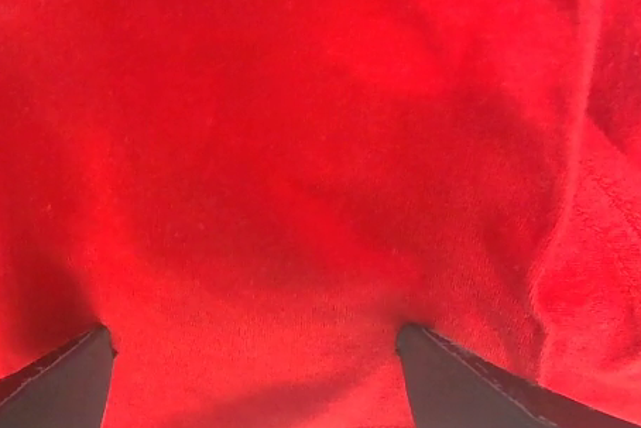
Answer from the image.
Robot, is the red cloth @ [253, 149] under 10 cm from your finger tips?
yes
